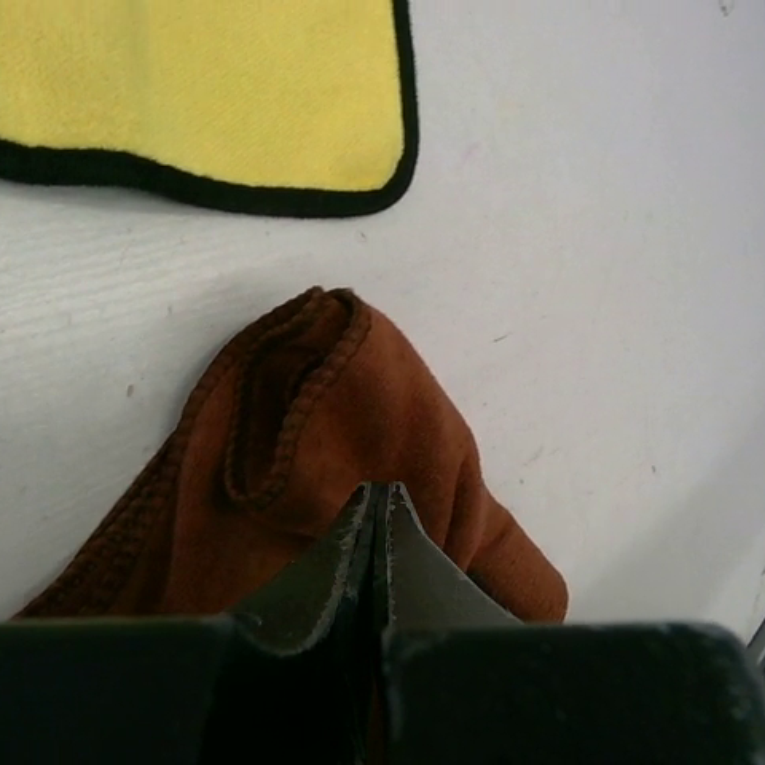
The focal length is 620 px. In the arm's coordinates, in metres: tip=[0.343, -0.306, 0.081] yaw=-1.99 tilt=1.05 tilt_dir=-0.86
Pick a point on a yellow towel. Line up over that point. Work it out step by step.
Yellow towel: pixel (270, 107)
Spot straight below the gripper: (311, 479)
Offset right in the picture ≈ 0.000 m
Offset up in the picture ≈ 0.124 m
Picture right, in the arm's axes = (cos(yaw), sin(yaw)) = (cos(-1.99), sin(-1.99)) = (-0.407, -0.913)
Picture up, in the arm's axes = (-sin(yaw), cos(yaw)) = (0.913, -0.407)
Move = offset right · picture right + offset up · picture up = 0.000 · (-0.407, -0.913) + 0.124 · (0.913, -0.407) = (0.113, -0.050) m
New position = tip + move = (0.343, -0.306) + (0.113, -0.050) = (0.456, -0.356) m
Length of the move = √(0.113² + (-0.050)²) = 0.124 m
Lined up before the move (within 0.02 m)? 0.124 ≥ 0.02, so no
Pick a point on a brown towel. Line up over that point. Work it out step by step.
Brown towel: pixel (319, 402)
Spot straight below the gripper: (311, 479)
Offset right in the picture ≈ 0.001 m
Offset up in the picture ≈ 0.021 m
Picture right, in the arm's axes = (cos(yaw), sin(yaw)) = (cos(-1.99), sin(-1.99)) = (-0.407, -0.913)
Picture up, in the arm's axes = (-sin(yaw), cos(yaw)) = (0.913, -0.407)
Move = offset right · picture right + offset up · picture up = 0.001 · (-0.407, -0.913) + 0.021 · (0.913, -0.407) = (0.019, -0.009) m
New position = tip + move = (0.343, -0.306) + (0.019, -0.009) = (0.362, -0.315) m
Length of the move = √(0.019² + (-0.009)²) = 0.021 m
Lined up before the move (within 0.02 m)? 0.021 ≥ 0.02, so no
